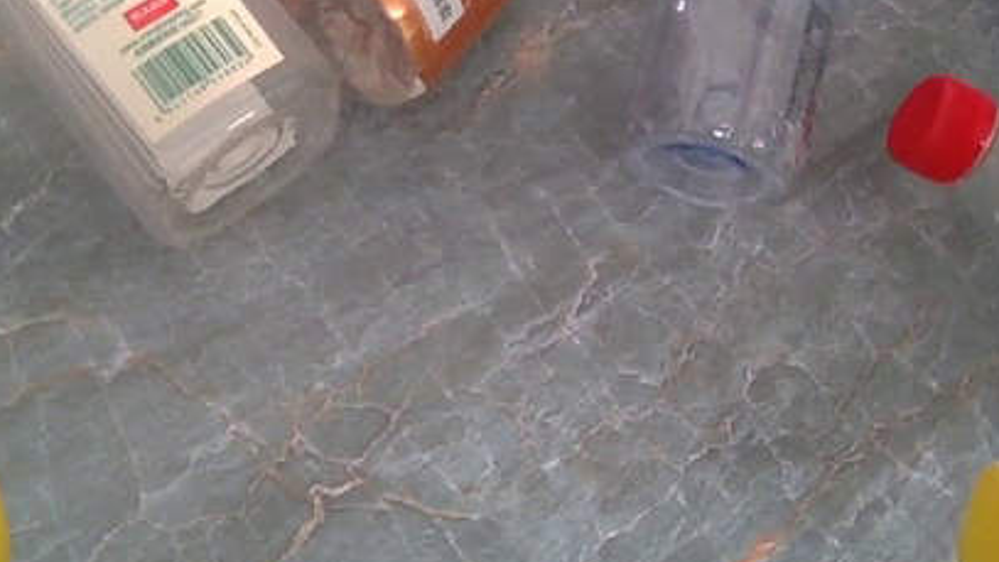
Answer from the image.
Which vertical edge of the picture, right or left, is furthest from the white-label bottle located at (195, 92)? Right
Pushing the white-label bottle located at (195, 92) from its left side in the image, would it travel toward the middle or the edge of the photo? The middle
